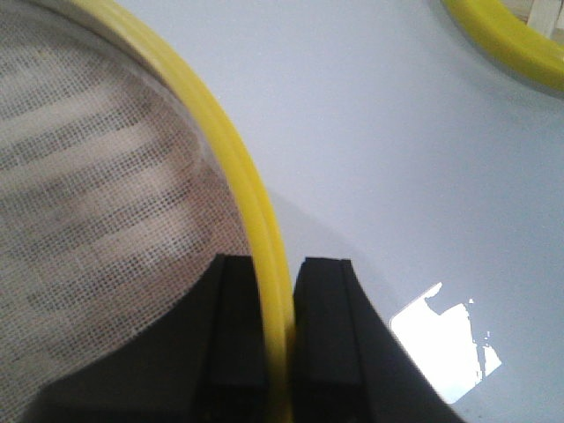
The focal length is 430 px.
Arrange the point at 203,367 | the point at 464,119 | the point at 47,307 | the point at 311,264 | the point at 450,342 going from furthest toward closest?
1. the point at 464,119
2. the point at 450,342
3. the point at 47,307
4. the point at 311,264
5. the point at 203,367

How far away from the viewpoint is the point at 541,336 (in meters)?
0.24

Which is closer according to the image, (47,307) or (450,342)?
(47,307)

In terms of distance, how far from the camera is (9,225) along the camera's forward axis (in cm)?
16.1

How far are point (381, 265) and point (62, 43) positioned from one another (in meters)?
0.18

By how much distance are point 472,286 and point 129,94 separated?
200mm

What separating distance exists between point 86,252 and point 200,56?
0.14 meters

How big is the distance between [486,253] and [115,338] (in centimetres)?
19.7

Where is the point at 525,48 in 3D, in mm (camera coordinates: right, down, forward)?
(141, -83, 253)

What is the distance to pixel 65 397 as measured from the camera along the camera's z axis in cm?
6.1

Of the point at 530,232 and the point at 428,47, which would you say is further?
the point at 428,47

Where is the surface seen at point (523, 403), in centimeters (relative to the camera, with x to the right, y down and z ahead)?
(12.7, 11.1, 22.8)

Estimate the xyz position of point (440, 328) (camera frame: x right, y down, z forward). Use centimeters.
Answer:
(8.5, 7.3, 23.4)

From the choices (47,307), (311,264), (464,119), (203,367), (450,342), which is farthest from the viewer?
(464,119)

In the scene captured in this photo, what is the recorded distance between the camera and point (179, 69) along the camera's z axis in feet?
0.35

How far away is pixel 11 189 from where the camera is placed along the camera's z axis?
0.532ft

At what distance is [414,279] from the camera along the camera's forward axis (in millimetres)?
238

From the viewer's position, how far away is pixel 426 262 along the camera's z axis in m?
0.24

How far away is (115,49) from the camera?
0.488 feet

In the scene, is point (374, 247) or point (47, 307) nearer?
point (47, 307)

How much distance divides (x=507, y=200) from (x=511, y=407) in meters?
0.11

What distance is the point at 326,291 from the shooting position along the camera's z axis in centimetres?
9.9

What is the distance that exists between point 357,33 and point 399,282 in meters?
0.15
